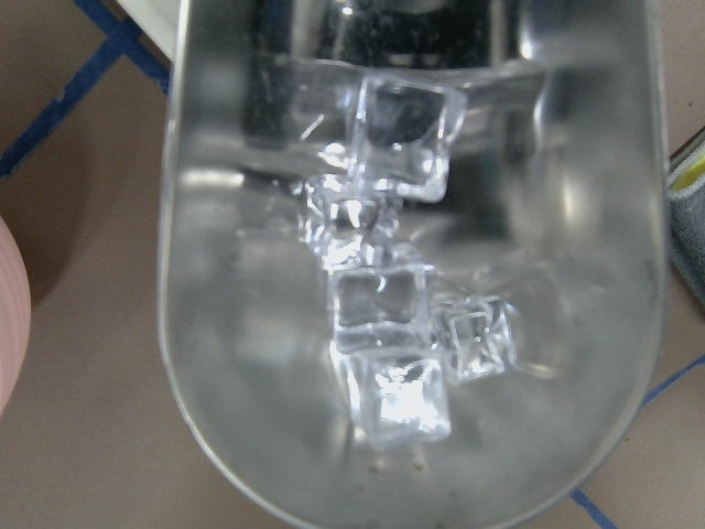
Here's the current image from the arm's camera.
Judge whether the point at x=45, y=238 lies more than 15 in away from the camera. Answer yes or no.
No

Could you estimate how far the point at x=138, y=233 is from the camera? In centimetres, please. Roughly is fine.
29 cm

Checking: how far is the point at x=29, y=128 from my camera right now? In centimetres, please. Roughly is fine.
26 cm

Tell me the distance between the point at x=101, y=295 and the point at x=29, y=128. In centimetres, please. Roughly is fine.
10 cm

